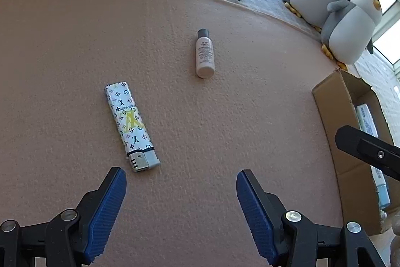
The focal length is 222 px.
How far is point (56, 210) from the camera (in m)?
0.140
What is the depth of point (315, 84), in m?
0.355
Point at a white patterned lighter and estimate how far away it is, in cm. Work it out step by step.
Location: (132, 127)
Opposite edges: (118, 131), (142, 121)
Apparent size = sqrt((142 - 118)^2 + (131 - 121)^2) = 26 px
Actual size: about 2.3 cm
Depth = focal length * actual size / apparent size = 222 * 2.3 / 26 = 19.6 cm
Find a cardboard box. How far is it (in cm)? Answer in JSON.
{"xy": [329, 98], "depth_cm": 29.6}
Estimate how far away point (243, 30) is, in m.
0.346
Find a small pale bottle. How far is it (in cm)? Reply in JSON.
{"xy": [203, 55], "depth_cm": 25.1}
